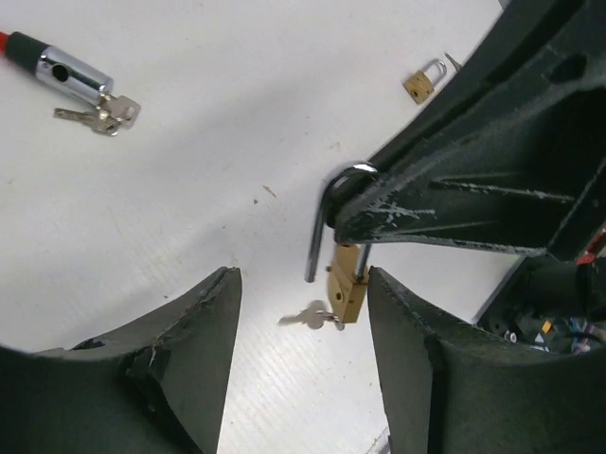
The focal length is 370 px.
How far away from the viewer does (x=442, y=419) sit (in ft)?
0.222

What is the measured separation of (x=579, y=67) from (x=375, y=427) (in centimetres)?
31.4

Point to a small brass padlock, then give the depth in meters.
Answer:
[348,284], 0.160 meters

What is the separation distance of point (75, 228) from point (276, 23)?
25.7 cm

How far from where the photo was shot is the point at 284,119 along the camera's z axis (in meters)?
0.337

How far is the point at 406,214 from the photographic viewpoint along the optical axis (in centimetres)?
12.7

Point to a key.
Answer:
[309, 318]

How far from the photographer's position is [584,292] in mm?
379

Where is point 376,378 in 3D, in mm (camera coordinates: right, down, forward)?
(66, 134, 333)

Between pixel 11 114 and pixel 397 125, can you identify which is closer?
pixel 11 114

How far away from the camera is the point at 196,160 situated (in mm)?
294

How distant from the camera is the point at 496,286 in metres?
0.428

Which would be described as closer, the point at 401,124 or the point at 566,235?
the point at 566,235

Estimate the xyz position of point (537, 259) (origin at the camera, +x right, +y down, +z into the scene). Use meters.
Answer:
(0.288, 0.036, 0.453)

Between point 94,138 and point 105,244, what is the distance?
77mm

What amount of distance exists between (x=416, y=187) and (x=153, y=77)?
0.831 ft

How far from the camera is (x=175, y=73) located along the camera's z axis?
0.979 feet

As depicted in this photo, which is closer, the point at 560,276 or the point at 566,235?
the point at 566,235

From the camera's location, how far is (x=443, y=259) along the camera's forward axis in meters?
0.397
